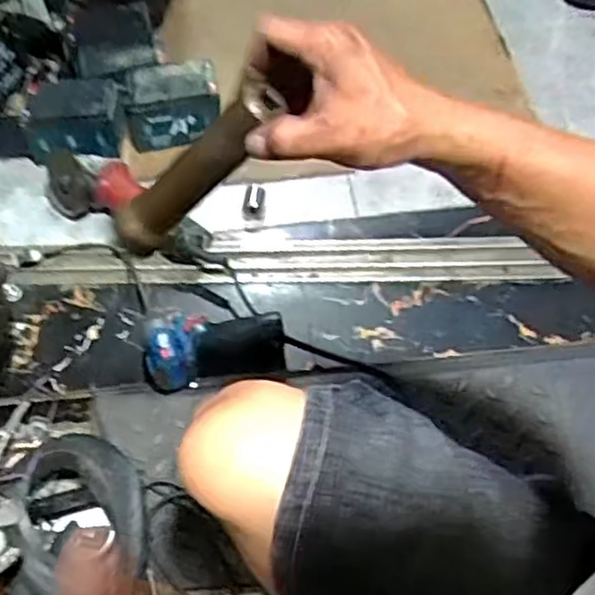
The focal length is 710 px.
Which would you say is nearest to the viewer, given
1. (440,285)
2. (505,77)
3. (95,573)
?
(95,573)

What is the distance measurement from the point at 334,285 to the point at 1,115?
2.019 ft

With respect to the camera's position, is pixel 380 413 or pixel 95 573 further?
pixel 95 573

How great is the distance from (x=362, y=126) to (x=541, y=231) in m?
0.151

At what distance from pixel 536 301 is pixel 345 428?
2.000ft

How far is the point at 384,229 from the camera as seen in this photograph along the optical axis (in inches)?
44.02

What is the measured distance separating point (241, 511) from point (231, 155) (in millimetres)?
245

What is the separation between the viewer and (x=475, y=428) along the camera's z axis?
3.102 feet

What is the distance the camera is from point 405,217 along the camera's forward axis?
3.688 feet

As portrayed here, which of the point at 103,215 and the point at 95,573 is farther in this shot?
the point at 103,215

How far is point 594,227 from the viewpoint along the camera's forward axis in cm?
48.3

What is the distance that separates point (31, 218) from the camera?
112.5cm

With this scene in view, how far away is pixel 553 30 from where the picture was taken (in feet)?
4.678

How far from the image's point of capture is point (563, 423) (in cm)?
95.3

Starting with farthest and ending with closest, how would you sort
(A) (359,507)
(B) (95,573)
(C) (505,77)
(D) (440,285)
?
(C) (505,77), (D) (440,285), (B) (95,573), (A) (359,507)

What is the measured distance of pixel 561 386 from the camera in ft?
3.194

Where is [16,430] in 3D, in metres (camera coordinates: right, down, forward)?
(-0.394, 0.187, 0.953)

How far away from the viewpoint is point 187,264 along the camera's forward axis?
3.442 feet

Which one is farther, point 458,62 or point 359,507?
point 458,62

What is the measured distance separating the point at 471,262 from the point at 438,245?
5.4 centimetres

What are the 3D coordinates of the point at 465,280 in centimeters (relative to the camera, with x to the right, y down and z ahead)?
(23.6, -2.2, 105.8)

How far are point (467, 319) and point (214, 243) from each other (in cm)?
37.9

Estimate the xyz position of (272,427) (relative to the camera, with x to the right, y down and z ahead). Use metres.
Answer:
(-0.019, 0.094, 0.510)
